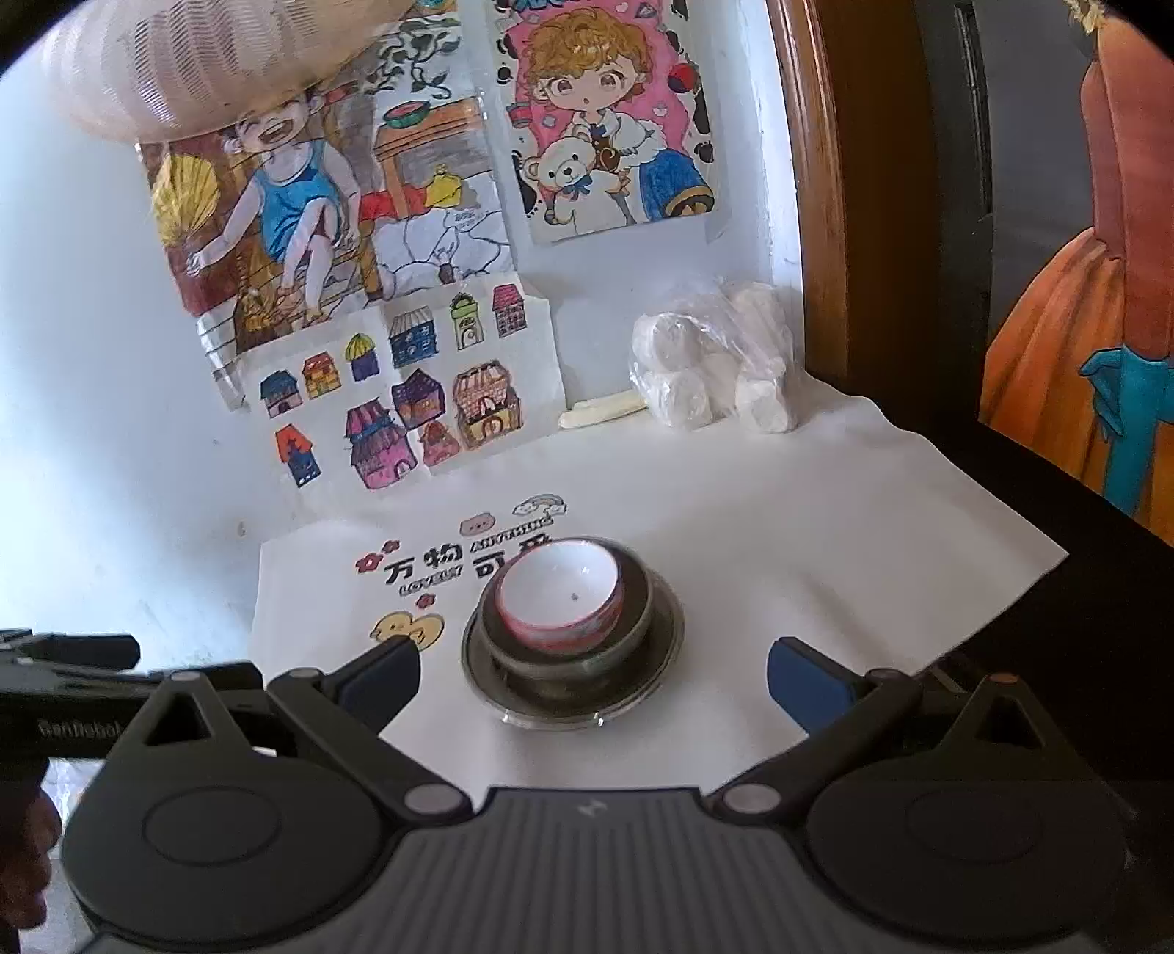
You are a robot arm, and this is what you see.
Question: Quick one: depth of the dark bowl at 511,654?
Answer: 361 mm.

Question: Would the red-rimmed bowl at 560,597 make it through a 40 mm-wide passage?
Answer: No.

Question: In this picture, how far from the camera is the red-rimmed bowl at 560,597?
Answer: 391 mm.

